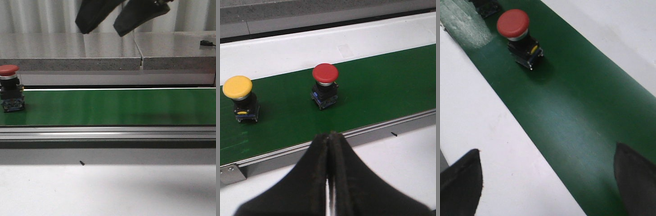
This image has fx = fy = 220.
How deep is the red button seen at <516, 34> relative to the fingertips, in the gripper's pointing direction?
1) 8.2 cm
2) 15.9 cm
2
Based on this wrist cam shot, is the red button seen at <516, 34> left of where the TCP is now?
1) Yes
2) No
1
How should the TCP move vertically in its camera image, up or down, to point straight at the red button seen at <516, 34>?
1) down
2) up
2
